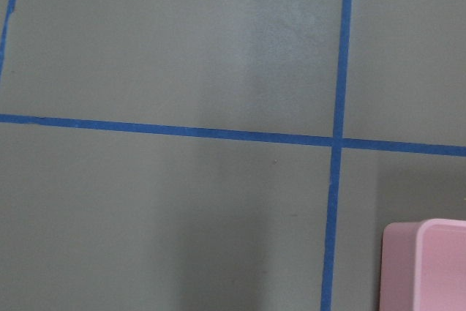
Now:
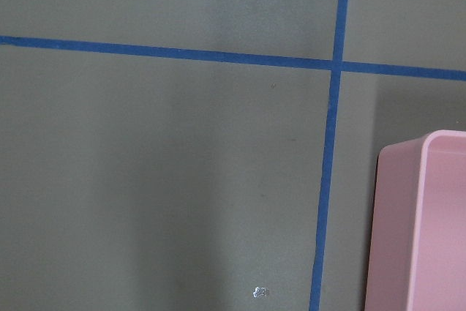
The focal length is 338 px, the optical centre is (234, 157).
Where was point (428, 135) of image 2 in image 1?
[423, 223]
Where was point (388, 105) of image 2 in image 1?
[390, 182]
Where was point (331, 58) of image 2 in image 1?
[331, 135]
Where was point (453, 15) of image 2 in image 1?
[452, 92]
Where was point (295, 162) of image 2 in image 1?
[297, 238]
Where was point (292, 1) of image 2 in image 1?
[292, 82]
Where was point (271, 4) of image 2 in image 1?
[272, 85]
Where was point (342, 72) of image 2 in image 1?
[343, 149]
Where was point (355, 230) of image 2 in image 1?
out of view
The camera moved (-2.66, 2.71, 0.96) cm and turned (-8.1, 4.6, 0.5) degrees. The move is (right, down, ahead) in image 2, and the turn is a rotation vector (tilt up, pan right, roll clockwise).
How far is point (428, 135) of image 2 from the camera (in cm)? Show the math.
In image 1: (423, 223)
Lens distortion: small
Without the rotation = (423, 223) rotated by (8.1, -4.6, -0.5) degrees = (386, 171)
Shift in x = 386 - 428 = -42 px
Pixels from centre = 386 - 234 = 152 px
Depth = (focal length * move right - pixels from centre * move ahead) / shift = (338 * (-2.66) - 152 * 0.96) / (-42) = (-899.08 - 145.92) / (-42) = -1045 / (-42) = 24.9 cm
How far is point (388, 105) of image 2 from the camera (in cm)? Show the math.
In image 1: (390, 182)
Lens distortion: small
Without the rotation = (390, 182) rotated by (8.1, -4.6, -0.5) degrees = (358, 133)
Shift in x = 358 - 388 = -30 px
Pixels from centre = 358 - 234 = 124 px
Depth = (focal length * move right - pixels from centre * move ahead) / shift = (338 * (-2.66) - 124 * 0.96) / (-30) = (-899.08 - 119.04) / (-30) = -1018.12 / (-30) = 33.9 cm
